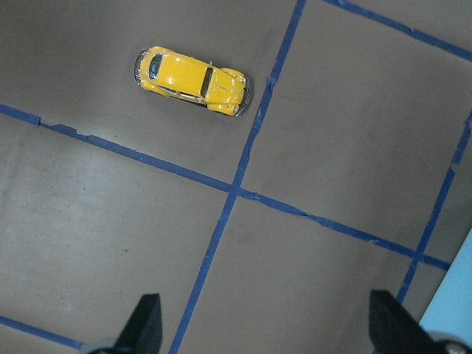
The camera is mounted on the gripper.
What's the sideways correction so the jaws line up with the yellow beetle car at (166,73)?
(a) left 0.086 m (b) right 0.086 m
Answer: (a) left 0.086 m
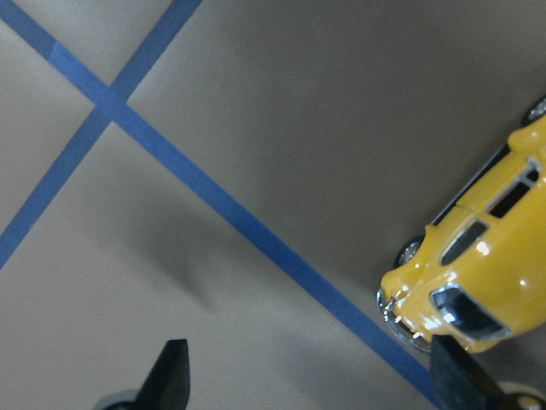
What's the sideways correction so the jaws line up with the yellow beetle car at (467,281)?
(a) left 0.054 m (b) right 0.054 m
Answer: (b) right 0.054 m
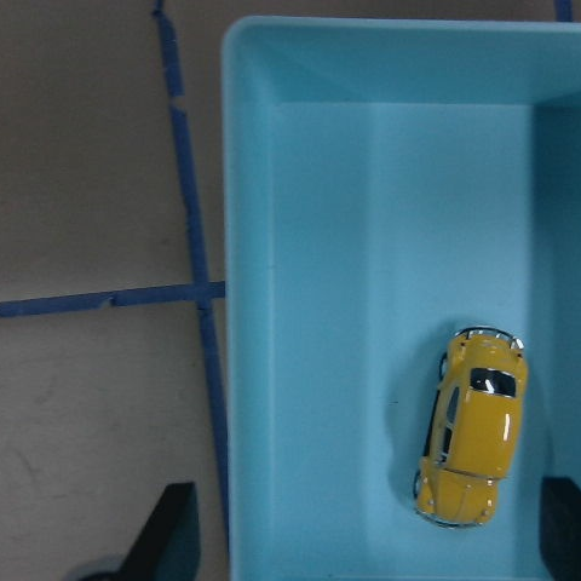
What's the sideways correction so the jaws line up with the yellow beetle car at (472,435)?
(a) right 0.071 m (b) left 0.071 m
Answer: (a) right 0.071 m
